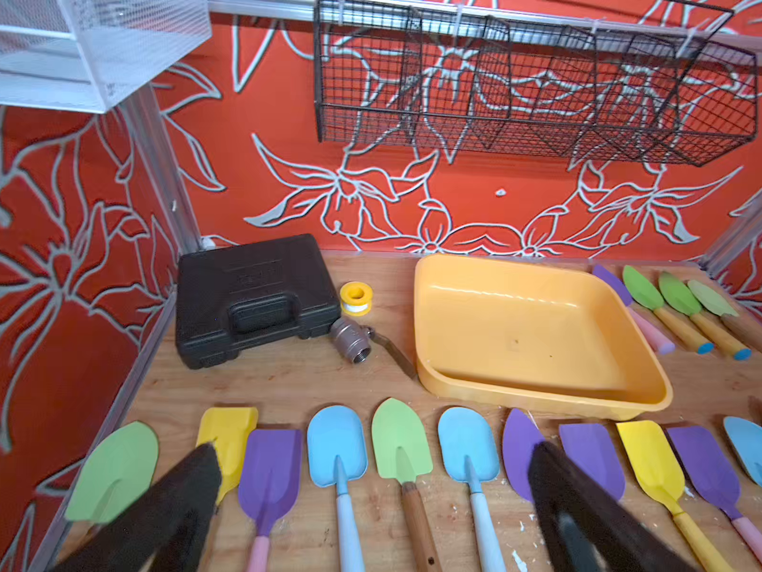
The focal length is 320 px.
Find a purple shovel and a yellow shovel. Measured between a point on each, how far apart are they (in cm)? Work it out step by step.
Purple shovel: at (269, 479), depth ≈ 36.2 cm
Yellow shovel: at (657, 469), depth ≈ 41.4 cm
Gap in the image plane ≈ 48.6 cm
Depth gap = 41.4 - 36.2 = 5.2 cm
Straight-line distance = sqrt(gap in the image plane^2 + depth gap^2) = sqrt(48.6^2 + 5.2^2) = 48.9 cm
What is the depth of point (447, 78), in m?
0.50
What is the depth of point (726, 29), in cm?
47.2
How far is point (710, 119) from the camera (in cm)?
56.6
